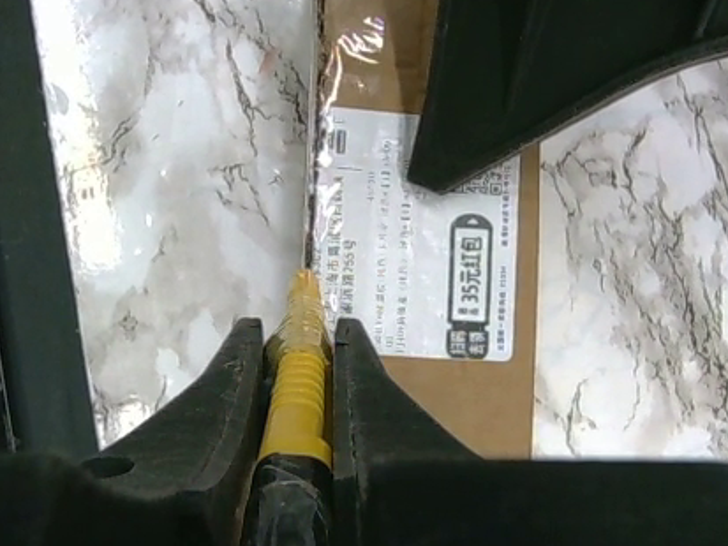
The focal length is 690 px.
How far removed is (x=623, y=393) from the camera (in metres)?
0.298

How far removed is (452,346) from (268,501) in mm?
136

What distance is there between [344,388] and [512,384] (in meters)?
0.122

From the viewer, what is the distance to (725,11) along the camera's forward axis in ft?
0.494

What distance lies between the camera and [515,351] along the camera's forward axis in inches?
8.54

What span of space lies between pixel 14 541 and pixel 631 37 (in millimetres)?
170

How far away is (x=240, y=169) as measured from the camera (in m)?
0.279

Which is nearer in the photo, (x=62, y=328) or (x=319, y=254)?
(x=319, y=254)

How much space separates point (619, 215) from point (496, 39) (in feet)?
0.474

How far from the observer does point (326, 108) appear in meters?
0.209

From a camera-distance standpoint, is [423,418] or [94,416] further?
[94,416]

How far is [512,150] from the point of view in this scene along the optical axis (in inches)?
7.53

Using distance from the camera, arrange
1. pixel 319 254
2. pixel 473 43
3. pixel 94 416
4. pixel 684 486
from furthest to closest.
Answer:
pixel 94 416 → pixel 319 254 → pixel 473 43 → pixel 684 486

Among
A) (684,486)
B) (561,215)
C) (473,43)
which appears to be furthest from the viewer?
(561,215)

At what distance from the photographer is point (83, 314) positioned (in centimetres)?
27.0

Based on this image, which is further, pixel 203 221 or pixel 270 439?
pixel 203 221

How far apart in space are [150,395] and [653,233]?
0.723ft

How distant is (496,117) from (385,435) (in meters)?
0.124

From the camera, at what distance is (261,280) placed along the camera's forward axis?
279 millimetres

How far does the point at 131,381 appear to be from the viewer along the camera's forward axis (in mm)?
272

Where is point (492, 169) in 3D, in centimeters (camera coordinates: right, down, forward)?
(4.0, -3.2, 21.7)

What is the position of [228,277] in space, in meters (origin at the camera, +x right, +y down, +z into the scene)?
(-0.055, 0.002, 0.278)

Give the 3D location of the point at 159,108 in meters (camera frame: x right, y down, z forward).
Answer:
(-0.083, -0.067, 0.275)
